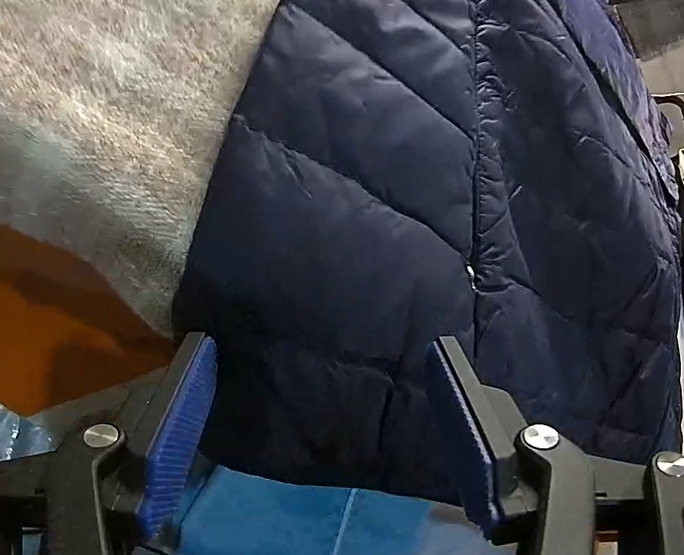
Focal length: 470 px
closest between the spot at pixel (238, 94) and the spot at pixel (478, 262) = spot at pixel (238, 94)
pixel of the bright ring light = no bright ring light in this image
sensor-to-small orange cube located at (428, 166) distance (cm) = small orange cube not visible
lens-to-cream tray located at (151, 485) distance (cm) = not in this picture
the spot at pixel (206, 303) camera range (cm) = 13.3
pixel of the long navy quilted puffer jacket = (432, 140)
